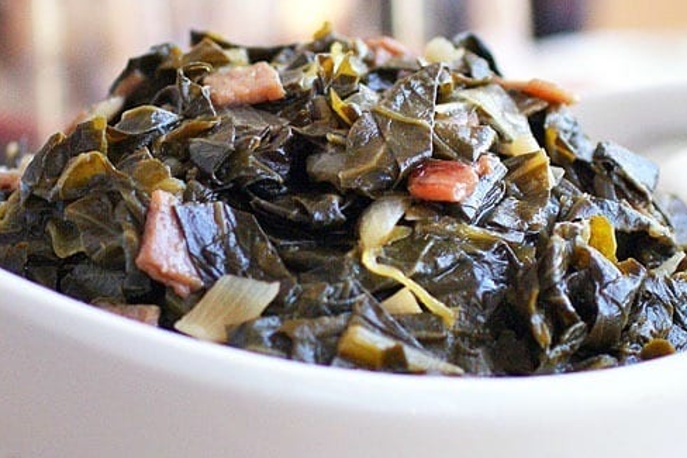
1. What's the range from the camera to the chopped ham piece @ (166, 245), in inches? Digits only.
20
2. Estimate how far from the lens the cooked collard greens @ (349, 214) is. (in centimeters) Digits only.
51
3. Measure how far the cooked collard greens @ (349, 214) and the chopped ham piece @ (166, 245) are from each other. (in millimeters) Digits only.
36
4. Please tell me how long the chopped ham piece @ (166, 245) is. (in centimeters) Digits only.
2
